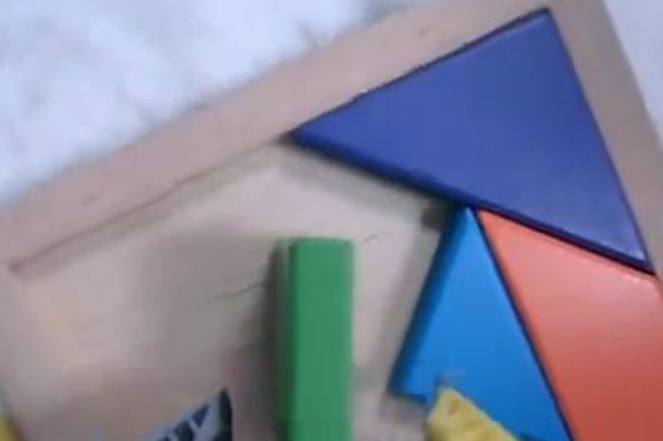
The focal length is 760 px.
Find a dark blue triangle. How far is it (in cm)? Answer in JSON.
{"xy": [480, 128], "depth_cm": 12.6}
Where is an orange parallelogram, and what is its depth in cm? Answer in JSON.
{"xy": [623, 378], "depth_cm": 13.0}
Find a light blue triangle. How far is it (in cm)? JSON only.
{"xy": [472, 339], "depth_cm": 12.8}
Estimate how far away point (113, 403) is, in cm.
13.3
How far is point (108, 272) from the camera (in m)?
0.131
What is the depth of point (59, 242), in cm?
12.7
